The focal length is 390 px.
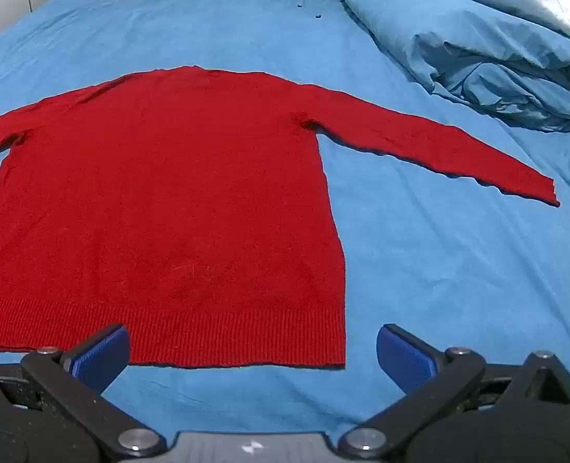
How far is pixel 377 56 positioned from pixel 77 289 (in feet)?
2.78

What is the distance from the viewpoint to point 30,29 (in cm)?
102.2

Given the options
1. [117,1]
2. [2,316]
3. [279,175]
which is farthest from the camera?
[117,1]

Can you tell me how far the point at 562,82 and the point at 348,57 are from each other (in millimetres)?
514

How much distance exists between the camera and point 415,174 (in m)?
0.54

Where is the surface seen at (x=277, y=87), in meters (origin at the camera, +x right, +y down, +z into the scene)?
(-0.011, -0.266, 0.680)

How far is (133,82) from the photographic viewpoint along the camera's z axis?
0.67m

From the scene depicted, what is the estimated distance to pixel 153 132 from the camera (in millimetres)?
559

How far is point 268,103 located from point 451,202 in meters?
0.35

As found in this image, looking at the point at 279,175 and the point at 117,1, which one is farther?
the point at 117,1

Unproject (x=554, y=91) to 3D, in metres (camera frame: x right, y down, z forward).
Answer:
(0.583, -0.304, 0.641)

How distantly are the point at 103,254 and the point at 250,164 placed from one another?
0.23 meters

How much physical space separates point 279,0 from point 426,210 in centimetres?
116.0

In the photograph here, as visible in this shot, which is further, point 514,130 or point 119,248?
point 514,130

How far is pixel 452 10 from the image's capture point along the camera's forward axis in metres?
0.66

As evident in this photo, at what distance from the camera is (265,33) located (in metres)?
1.00

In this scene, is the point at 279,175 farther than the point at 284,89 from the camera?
No

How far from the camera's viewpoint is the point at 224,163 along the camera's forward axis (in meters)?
0.50

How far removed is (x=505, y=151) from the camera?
62.3cm

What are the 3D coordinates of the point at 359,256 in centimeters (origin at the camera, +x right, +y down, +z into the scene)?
(8.2, 2.7, 41.9)

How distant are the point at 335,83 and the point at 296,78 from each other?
0.08 m

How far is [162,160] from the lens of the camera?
0.50m

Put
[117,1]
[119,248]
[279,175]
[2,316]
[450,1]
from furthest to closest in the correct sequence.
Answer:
[117,1] → [450,1] → [279,175] → [119,248] → [2,316]
